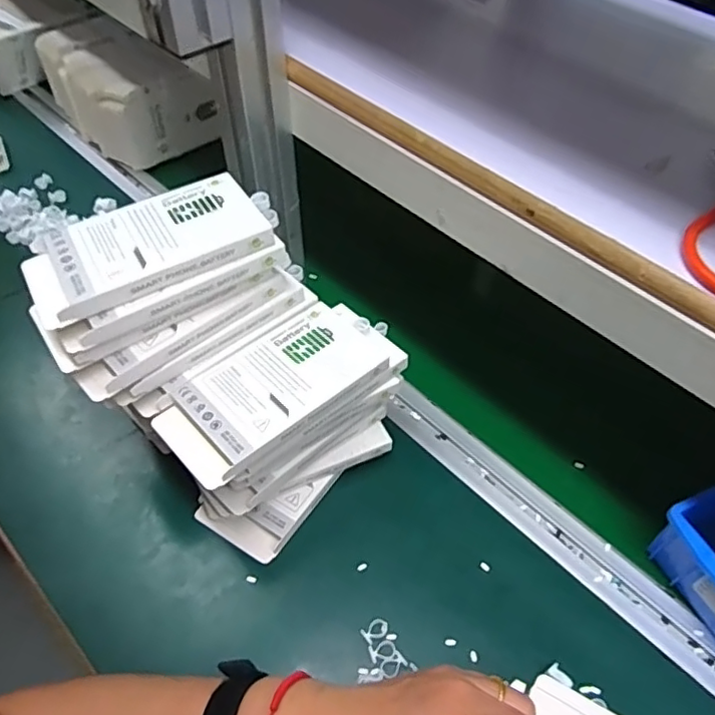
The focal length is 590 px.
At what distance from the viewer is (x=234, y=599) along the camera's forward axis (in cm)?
41.2

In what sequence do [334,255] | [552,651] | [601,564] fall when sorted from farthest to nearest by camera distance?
[334,255] → [601,564] → [552,651]

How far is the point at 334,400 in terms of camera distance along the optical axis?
0.40m

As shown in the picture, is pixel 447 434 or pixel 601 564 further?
pixel 447 434

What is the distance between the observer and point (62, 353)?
1.233 ft

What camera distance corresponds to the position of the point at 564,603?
0.41 metres

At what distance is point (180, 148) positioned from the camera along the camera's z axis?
2.489ft

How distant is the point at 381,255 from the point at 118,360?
0.34 m

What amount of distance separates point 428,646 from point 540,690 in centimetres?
9.6

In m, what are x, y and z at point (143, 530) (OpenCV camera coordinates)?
(-0.165, 0.136, 0.445)

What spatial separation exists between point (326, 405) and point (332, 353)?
0.136ft

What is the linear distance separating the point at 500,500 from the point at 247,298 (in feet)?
0.83

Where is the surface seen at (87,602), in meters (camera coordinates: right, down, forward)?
(-0.195, 0.178, 0.409)

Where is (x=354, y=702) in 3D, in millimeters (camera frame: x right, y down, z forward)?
(-1, 174, 276)

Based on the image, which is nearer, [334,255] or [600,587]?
[600,587]

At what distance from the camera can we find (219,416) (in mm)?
385

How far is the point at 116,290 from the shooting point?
1.208ft

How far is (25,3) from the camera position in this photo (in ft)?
2.77

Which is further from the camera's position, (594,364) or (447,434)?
(594,364)

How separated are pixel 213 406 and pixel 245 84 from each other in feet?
0.72

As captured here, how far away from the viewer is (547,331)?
0.69 meters

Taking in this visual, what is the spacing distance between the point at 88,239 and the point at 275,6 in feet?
0.63

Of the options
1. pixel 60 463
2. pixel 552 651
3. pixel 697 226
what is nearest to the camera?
pixel 697 226
